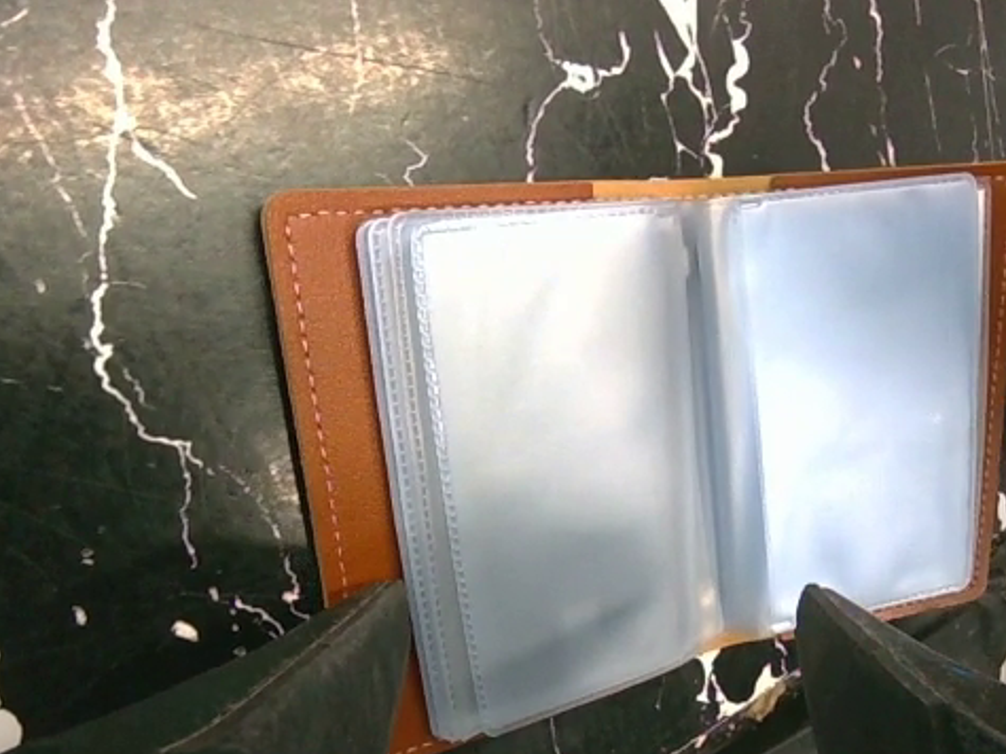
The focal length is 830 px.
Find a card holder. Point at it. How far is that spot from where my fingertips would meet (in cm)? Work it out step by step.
Where the fingertips would meet: pixel (601, 606), depth ≈ 14.9 cm
Card holder: pixel (653, 433), depth ≈ 16.0 cm
Ahead = object depth - fingertip depth = 16.0 - 14.9 = 1.1 cm
Right of the fingertips ≈ 1.0 cm
Down from the fingertips ≈ -3.2 cm
Total distance = sqrt(ahead^2 + right^2 + down^2) = sqrt(1.1^2 + 1.0^2 + (-3.2)^2) = 3.5 cm
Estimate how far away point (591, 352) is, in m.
0.150
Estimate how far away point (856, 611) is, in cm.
12.6
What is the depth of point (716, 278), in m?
0.158
